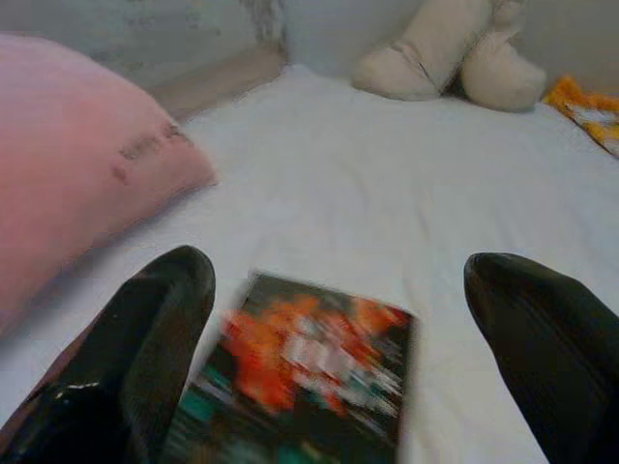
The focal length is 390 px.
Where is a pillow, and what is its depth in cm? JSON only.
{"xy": [416, 68], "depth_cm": 94.4}
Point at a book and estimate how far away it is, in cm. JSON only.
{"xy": [300, 384], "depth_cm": 25.7}
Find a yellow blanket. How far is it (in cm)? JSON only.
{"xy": [594, 111], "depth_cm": 93.3}
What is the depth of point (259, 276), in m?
0.346
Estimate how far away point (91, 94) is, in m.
0.357
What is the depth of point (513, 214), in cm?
50.8
